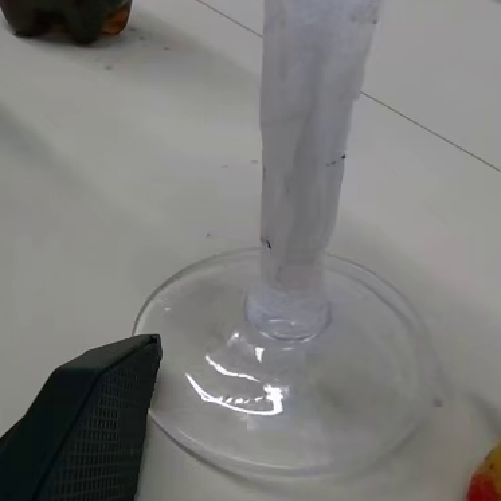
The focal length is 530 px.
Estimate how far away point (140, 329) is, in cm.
11.7
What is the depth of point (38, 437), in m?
0.06
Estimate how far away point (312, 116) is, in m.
0.07
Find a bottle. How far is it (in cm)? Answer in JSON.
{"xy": [85, 8], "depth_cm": 22.2}
